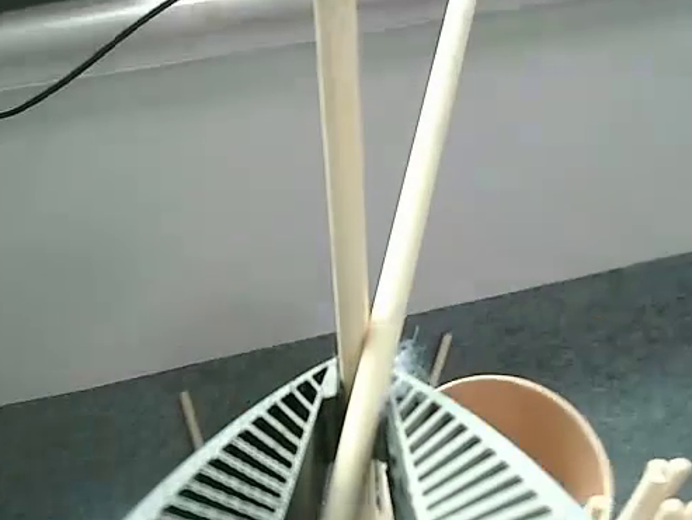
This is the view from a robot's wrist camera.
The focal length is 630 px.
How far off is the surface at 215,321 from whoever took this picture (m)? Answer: It's 0.452 metres away.
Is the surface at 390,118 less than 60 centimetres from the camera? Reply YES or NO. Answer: YES
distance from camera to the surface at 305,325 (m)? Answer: 0.474 metres or so.
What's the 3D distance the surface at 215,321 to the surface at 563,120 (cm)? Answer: Around 26.9 centimetres, point to point.
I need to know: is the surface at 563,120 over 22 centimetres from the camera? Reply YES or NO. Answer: YES
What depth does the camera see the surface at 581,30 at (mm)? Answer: Roughly 351 millimetres from the viewpoint.
